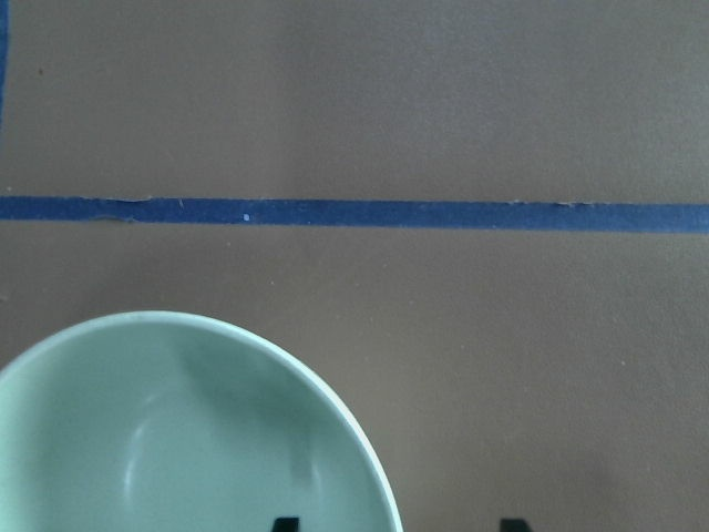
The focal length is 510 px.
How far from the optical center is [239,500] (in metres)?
0.184

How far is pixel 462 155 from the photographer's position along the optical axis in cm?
18.9

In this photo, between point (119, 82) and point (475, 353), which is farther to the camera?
point (119, 82)

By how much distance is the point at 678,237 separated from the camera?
0.178 meters

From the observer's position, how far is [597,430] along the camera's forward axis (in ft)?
0.580

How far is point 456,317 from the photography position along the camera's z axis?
0.185 meters

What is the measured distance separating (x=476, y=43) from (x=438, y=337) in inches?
4.34

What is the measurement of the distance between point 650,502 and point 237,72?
0.216m

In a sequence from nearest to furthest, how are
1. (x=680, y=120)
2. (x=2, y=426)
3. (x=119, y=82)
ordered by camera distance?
(x=2, y=426), (x=680, y=120), (x=119, y=82)

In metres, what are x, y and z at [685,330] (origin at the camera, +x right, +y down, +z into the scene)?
(0.113, 0.023, 0.176)

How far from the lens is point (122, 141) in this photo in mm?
205

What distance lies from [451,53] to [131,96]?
5.02 inches

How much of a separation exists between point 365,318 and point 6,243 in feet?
0.490

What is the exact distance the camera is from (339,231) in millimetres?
192

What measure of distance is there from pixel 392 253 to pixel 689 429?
0.118 metres

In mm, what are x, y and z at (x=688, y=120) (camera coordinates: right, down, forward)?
(118, -51, 181)

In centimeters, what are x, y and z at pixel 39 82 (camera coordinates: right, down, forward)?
(-13.1, -7.5, 21.1)

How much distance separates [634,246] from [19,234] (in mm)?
236

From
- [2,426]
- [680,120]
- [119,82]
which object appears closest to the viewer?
[2,426]

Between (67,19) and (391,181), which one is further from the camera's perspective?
(67,19)

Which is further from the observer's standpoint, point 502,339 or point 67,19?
point 67,19

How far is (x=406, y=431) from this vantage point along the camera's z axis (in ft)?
0.603

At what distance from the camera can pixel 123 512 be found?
185mm
